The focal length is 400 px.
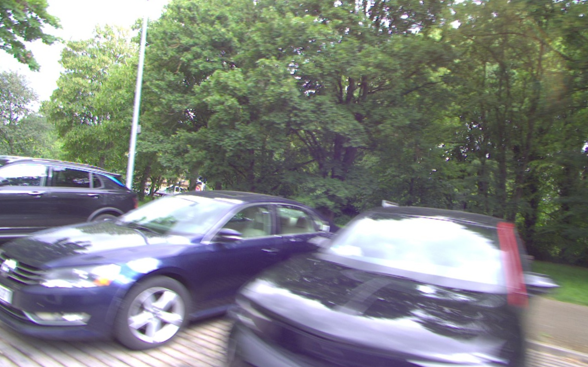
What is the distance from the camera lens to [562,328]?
5.19 meters

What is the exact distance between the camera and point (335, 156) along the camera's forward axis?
56.7 ft

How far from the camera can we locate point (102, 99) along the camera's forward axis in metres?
33.4

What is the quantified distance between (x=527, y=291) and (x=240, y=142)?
1257 cm

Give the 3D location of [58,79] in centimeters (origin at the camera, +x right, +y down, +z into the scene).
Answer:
(-2171, -915, 4028)

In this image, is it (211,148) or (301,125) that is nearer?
(301,125)

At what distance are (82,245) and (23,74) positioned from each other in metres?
35.3

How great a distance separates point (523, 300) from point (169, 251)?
3.01 m

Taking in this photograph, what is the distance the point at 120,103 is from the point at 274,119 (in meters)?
17.7

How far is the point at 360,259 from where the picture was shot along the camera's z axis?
9.67 feet

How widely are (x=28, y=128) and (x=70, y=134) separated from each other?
5484mm

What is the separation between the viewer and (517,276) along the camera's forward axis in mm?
2542

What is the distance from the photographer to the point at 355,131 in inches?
535

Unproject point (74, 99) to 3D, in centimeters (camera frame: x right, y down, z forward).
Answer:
(-2064, -753, 4085)

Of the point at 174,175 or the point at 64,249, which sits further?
the point at 174,175

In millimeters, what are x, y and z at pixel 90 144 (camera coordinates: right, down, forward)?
(-21153, -3805, 44523)

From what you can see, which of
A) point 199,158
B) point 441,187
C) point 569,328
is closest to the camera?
point 569,328

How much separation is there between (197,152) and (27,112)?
22.2 m

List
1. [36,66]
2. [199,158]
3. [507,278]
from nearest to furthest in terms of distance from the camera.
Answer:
[507,278] < [36,66] < [199,158]

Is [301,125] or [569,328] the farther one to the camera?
[301,125]

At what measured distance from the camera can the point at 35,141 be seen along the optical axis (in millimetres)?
33177

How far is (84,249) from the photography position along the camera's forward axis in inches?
142

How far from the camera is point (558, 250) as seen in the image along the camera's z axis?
25862 mm
